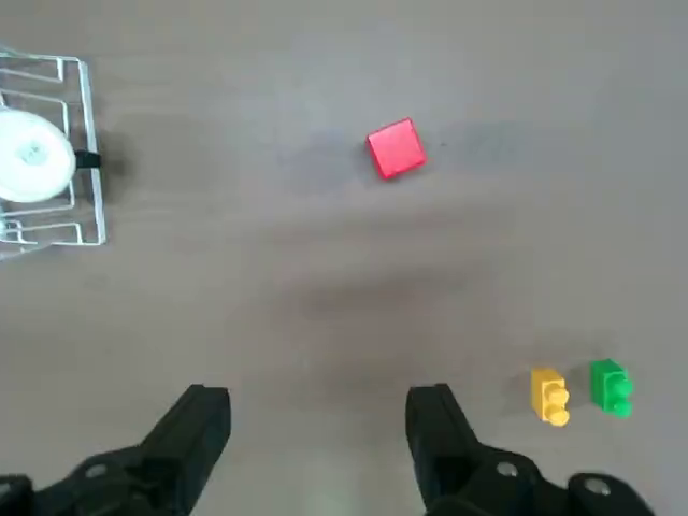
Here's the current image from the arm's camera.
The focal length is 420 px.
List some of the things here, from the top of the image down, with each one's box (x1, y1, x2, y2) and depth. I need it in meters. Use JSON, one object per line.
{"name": "white wire rack", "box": [0, 44, 106, 260], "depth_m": 0.508}
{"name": "white round lid", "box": [0, 110, 76, 202], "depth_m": 0.404}
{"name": "red cube", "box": [368, 118, 427, 180], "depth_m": 0.420}
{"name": "green toy brick", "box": [590, 359, 633, 418], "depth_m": 0.565}
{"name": "yellow toy brick", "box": [531, 369, 570, 427], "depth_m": 0.563}

